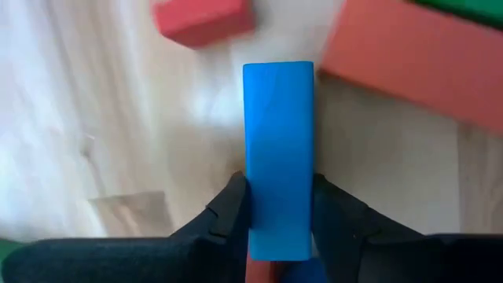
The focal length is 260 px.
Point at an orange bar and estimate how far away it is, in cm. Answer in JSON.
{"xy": [407, 50], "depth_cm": 8.5}
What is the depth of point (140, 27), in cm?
10.7
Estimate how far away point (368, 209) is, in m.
0.07
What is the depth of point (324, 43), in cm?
10.1
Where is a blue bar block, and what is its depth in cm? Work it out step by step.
Position in the image: (278, 82)
Opposite edges: (278, 63), (278, 260)
Size in the image = 260 - 63 = 197 px
True size ≈ 7.2 cm
Depth = focal length * true size / size in the image = 260 * 7.2 / 197 = 9.5 cm
